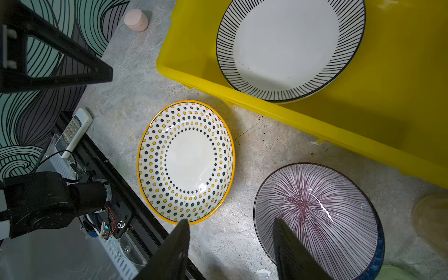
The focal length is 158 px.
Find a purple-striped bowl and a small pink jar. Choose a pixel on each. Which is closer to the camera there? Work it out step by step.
Purple-striped bowl: pixel (315, 211), depth: about 19.7 cm
Small pink jar: pixel (136, 20), depth: about 37.8 cm
Comparison: 19.7 < 37.8
Closer to the camera: purple-striped bowl
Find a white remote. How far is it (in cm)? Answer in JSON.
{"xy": [72, 130], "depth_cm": 42.1}
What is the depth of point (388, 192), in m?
0.21
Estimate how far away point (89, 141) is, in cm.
42.5
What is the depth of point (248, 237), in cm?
26.0
